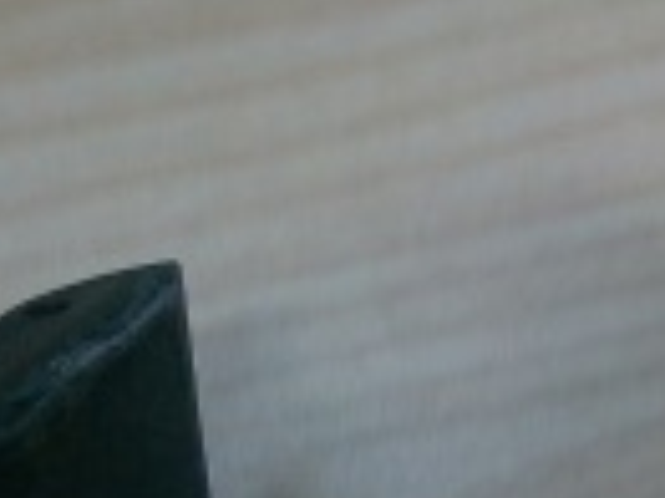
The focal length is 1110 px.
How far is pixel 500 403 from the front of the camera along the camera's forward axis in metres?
0.111

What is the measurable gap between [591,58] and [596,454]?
1.97 inches

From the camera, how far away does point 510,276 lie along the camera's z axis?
118 millimetres

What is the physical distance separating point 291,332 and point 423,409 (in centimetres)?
1.7

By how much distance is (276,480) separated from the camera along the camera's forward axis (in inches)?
4.40

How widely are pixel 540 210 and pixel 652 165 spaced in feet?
0.046

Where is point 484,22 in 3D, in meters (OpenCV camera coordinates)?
(0.019, -0.028, 0.136)

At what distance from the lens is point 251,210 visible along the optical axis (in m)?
0.128

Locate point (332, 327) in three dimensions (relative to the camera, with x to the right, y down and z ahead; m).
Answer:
(0.001, 0.008, 0.119)

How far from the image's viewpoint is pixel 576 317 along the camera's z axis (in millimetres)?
114

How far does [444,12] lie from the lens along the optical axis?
13.8 centimetres

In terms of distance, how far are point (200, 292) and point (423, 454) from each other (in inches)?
1.22

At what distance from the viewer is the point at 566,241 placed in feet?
0.389

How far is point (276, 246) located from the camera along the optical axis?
0.125m

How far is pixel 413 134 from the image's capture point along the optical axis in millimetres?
129

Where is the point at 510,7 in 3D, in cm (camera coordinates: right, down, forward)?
(2.2, -3.0, 13.7)
